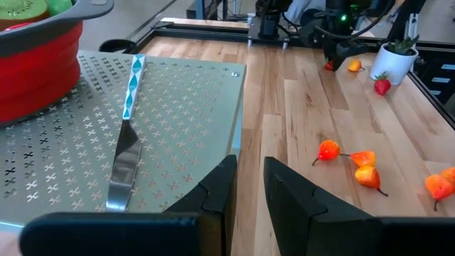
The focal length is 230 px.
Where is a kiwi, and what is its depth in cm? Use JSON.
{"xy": [21, 11], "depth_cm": 19.6}
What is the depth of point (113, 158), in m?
0.176
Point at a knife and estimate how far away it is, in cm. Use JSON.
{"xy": [122, 176], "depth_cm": 16.3}
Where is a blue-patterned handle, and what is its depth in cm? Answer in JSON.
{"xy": [138, 66], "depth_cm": 26.4}
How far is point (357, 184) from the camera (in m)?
0.342
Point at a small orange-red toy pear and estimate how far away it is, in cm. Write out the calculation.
Location: (329, 148)
Edges: (321, 142), (327, 160)
Size in pixels = sqrt((327 - 321)^2 + (160 - 142)^2) = 19 px
Actual size ≈ 3.0 cm
Depth = focal length * actual size / size in pixels = 230 * 3.0 / 19 = 36.3 cm
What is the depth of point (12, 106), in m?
0.182
